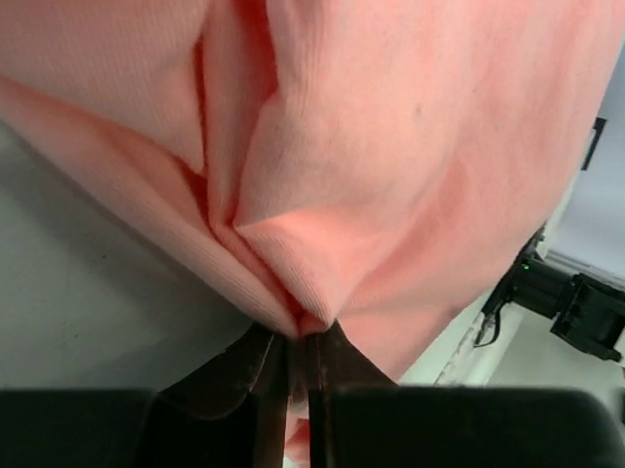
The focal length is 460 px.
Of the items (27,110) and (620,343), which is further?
(620,343)

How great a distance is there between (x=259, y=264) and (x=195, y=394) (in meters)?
0.037

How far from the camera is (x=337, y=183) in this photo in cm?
10.8

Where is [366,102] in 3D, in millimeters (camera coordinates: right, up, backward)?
(12, 30, -107)

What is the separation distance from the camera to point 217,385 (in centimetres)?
7.8

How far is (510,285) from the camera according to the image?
571 mm

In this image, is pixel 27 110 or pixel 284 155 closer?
pixel 27 110

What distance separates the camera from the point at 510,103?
0.171 meters

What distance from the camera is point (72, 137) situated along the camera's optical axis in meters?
0.071

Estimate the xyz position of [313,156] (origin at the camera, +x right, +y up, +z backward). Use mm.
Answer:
(0, 16, -98)

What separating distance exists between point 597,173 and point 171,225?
842 millimetres

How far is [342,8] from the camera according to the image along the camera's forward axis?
9.0 cm

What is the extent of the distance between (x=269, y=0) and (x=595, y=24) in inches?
6.39

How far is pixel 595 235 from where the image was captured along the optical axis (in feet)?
2.734

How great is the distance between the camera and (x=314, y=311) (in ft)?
0.367

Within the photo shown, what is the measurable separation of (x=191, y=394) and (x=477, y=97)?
0.132 metres

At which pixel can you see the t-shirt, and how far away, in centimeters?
(394, 122), 11.9 centimeters

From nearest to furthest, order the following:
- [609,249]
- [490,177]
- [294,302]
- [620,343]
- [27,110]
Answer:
[27,110] < [294,302] < [490,177] < [620,343] < [609,249]
